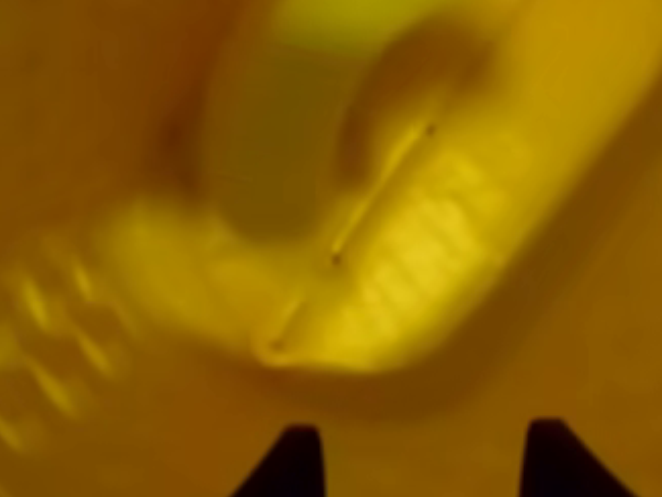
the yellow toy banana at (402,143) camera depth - 9 inches.
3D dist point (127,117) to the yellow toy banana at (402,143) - 3 inches.
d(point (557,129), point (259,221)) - 3 inches.
